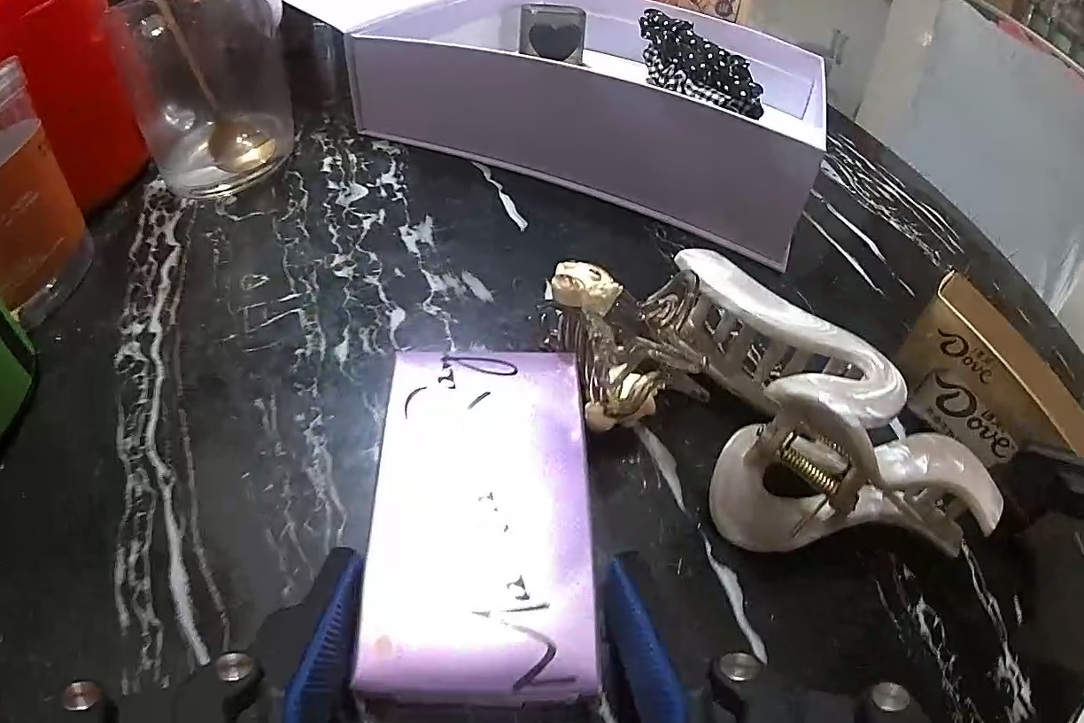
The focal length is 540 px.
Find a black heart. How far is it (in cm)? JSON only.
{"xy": [553, 42], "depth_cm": 30.0}
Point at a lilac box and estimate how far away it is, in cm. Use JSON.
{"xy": [480, 586], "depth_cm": 10.9}
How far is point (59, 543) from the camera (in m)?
0.13
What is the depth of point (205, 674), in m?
0.07
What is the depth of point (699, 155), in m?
0.18
